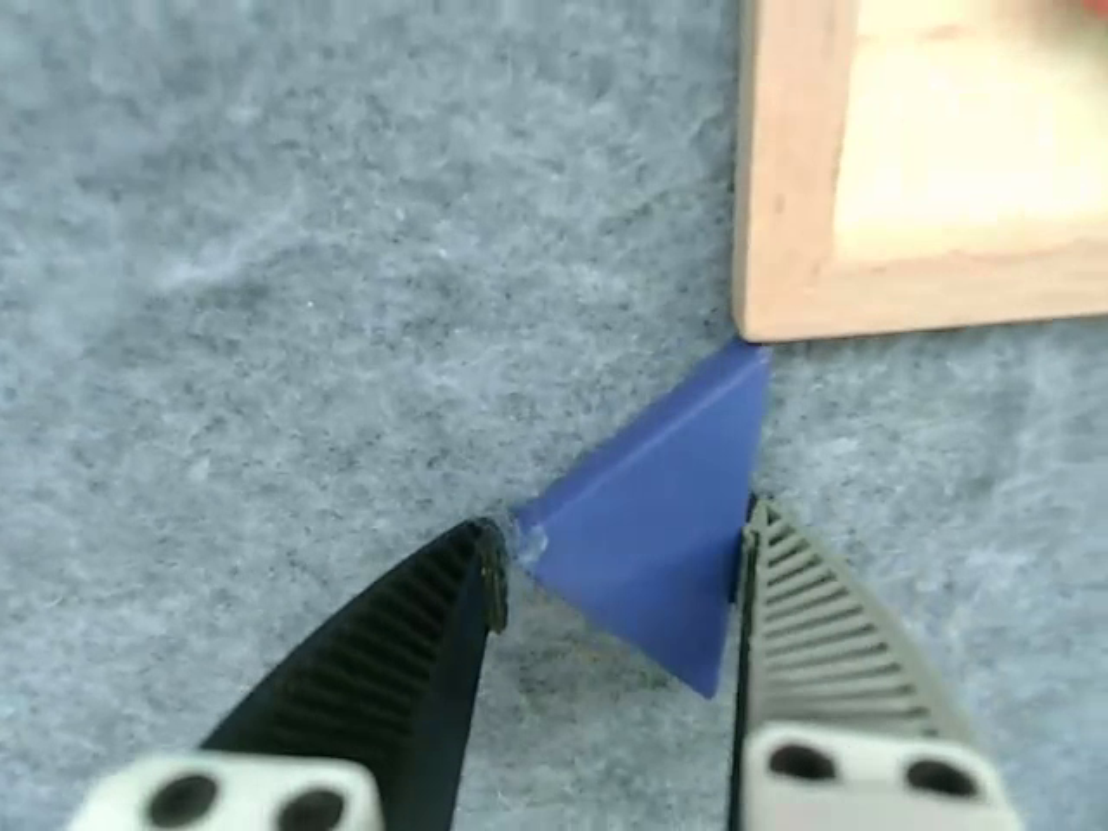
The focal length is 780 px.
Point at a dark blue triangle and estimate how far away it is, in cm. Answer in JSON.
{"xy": [660, 502], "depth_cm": 10.7}
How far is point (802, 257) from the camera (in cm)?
8.6
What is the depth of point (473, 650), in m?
0.114
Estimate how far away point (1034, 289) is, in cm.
8.8
